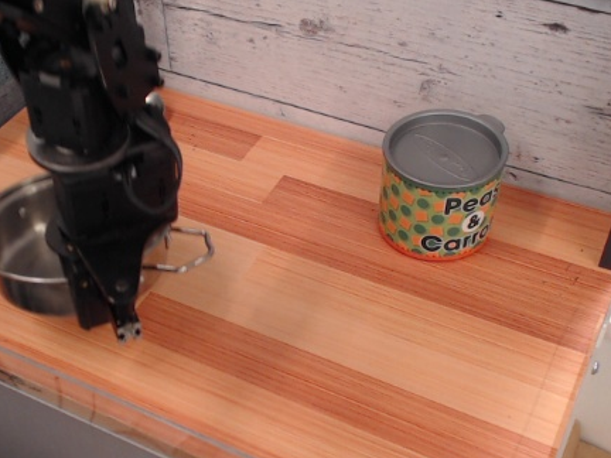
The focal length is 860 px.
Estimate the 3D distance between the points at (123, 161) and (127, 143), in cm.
0.7
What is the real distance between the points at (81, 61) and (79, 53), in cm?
0.5
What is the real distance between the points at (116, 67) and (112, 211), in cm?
7.3
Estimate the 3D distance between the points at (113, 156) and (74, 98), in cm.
3.0
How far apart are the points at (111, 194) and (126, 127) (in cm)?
2.8
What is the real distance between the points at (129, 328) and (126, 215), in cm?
4.7
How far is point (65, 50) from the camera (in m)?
0.32
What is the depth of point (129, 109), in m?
0.32
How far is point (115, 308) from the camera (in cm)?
35.9
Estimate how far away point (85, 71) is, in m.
0.31
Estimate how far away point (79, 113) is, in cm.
31.2
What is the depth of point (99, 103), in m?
0.31
